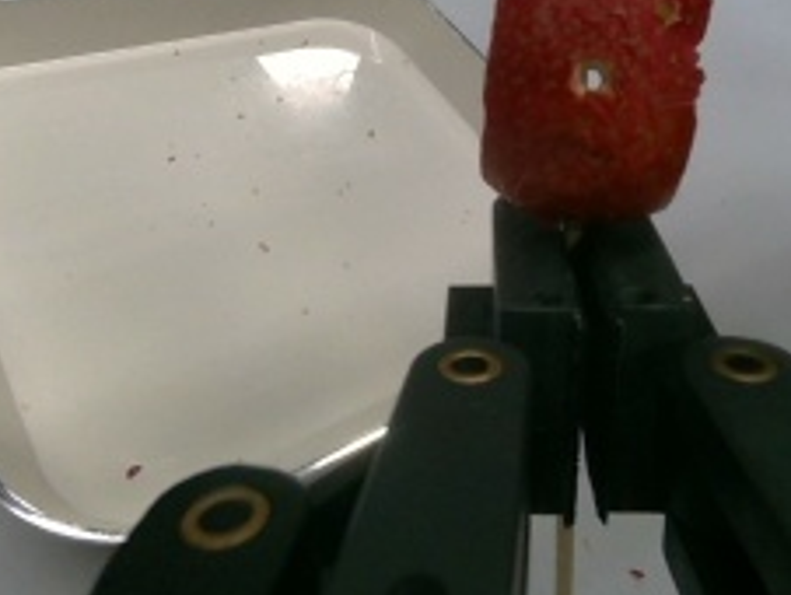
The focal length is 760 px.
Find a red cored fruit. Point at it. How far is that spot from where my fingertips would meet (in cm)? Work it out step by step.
Where the fingertips would meet: pixel (548, 253), depth ~ 11.4 cm
Red cored fruit: pixel (593, 82), depth ~ 7.8 cm
Ahead = object depth - fingertip depth = 7.8 - 11.4 = -3.6 cm
Right of the fingertips ~ 0.2 cm
Down from the fingertips ~ -2.0 cm
Distance = sqrt(ahead**2 + right**2 + down**2) = sqrt((-3.6)**2 + 0.2**2 + (-2.0)**2) = 4.1 cm
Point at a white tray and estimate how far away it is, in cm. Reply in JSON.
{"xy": [176, 152], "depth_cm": 19.4}
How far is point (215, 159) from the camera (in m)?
0.196
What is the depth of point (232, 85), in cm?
21.7
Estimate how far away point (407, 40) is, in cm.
24.9
